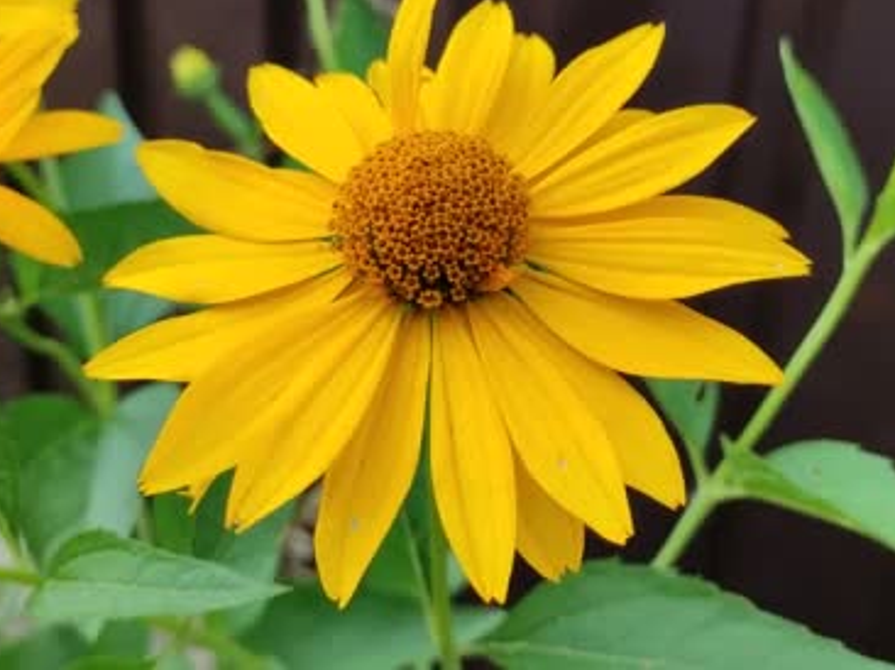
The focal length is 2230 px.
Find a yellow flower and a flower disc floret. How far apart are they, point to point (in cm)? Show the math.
Yellow flower: pixel (446, 294), depth ≈ 22.3 cm
Flower disc floret: pixel (434, 218), depth ≈ 22.0 cm
Gap across the image ≈ 0.8 cm
Depth gap = 22.3 − 22.0 = 0.3 cm
Total distance = √(gap across the image² + depth gap²) = √(0.8² + 0.3²) = 0.9 cm
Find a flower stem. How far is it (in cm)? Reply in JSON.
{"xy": [825, 314], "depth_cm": 25.5}
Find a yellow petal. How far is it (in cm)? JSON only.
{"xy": [470, 460], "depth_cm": 21.3}
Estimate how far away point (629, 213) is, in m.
0.221
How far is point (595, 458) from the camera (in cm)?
21.0
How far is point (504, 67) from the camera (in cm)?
22.3
